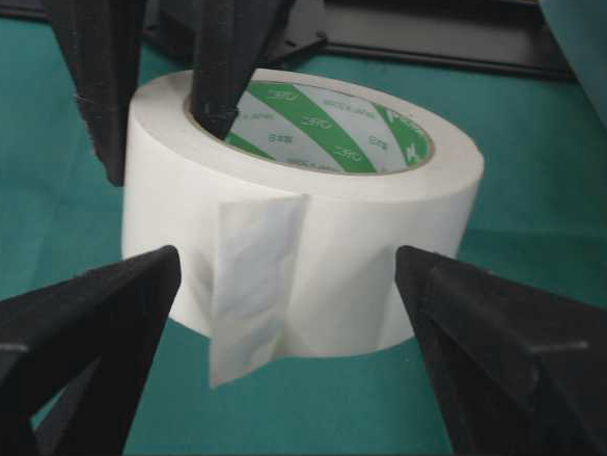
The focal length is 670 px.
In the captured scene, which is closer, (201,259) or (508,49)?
(201,259)

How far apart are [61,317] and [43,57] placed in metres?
0.602

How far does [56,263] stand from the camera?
0.442 meters

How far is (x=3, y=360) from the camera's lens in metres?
0.083

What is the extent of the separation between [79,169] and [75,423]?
1.411 ft

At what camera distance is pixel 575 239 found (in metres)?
0.557

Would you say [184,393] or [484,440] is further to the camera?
[184,393]

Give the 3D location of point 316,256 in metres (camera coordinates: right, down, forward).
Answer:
(0.003, 0.007, 0.169)

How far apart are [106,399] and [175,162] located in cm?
6.9

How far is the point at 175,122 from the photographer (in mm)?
190

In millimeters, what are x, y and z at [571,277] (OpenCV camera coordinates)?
(205, 38, 517)

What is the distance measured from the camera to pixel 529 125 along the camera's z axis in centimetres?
69.6

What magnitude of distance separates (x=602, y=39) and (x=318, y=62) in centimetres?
30.7

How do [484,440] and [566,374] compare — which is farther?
[484,440]

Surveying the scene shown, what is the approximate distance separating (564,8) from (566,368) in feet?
2.746

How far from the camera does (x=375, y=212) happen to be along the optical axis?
16.5 cm

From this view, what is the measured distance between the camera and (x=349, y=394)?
1.316 ft

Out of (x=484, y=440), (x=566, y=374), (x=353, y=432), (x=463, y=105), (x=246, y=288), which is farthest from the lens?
(x=463, y=105)

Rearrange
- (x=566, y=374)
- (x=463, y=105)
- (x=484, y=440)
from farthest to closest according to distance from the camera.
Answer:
1. (x=463, y=105)
2. (x=484, y=440)
3. (x=566, y=374)

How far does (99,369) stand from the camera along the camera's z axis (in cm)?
12.5

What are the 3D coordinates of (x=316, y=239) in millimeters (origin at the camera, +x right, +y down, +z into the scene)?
(3, 3, 166)

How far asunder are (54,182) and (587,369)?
480 mm

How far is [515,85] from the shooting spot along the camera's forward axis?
0.759 m
